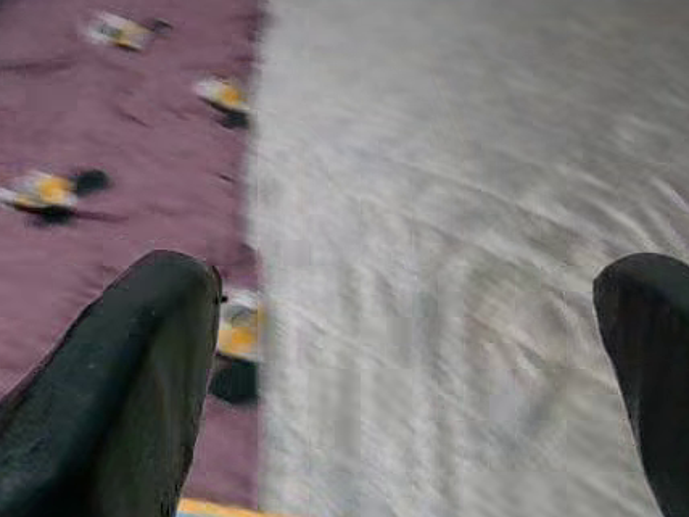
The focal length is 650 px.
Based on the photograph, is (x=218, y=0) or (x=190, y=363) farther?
(x=218, y=0)

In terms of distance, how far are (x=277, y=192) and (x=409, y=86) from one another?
0.320 meters

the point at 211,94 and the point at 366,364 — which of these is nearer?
the point at 366,364

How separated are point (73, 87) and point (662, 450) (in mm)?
989

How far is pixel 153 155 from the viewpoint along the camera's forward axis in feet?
2.677

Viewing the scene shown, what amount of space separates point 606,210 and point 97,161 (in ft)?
1.974

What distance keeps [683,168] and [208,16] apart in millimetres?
770

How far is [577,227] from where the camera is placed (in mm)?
708

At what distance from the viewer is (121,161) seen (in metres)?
0.806

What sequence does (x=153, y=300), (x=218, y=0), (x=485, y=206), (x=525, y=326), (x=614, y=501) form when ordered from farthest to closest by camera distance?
(x=218, y=0) > (x=485, y=206) > (x=525, y=326) > (x=614, y=501) > (x=153, y=300)

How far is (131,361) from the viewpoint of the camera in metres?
0.068

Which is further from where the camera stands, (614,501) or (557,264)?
(557,264)

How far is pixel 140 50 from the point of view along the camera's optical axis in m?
1.034

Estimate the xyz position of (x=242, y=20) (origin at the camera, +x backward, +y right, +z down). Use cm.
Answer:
(-110.1, -17.3, -40.1)

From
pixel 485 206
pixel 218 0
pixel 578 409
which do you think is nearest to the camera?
pixel 578 409

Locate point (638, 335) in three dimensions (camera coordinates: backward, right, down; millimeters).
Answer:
(-92, 41, 11)

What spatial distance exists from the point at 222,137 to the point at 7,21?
0.498 m

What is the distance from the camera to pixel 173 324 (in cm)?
7.9

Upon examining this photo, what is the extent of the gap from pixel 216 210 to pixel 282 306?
151 mm

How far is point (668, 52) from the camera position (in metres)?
1.046

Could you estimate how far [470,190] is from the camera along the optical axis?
76.7 centimetres

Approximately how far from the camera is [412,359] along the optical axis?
57.8 centimetres

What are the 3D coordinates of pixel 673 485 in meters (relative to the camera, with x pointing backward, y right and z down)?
(-0.082, 0.041, 0.028)
